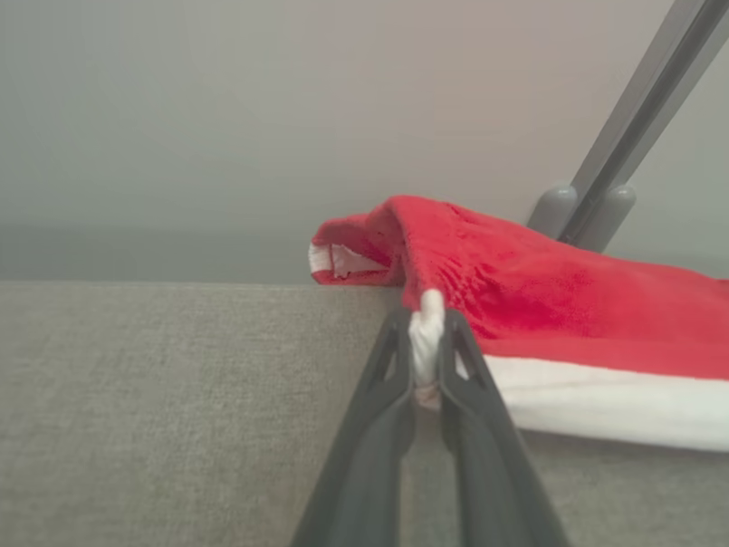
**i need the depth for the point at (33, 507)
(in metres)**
Looks like 0.109 metres.

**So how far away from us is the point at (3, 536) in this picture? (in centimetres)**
10.4 centimetres.

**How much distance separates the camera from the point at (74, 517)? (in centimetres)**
Estimated at 10.8 centimetres.

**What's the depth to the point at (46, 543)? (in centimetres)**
Estimated at 10.4 centimetres.

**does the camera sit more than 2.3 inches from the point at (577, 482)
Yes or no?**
Yes

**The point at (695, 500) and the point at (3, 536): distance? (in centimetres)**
Estimated: 18.6 centimetres.

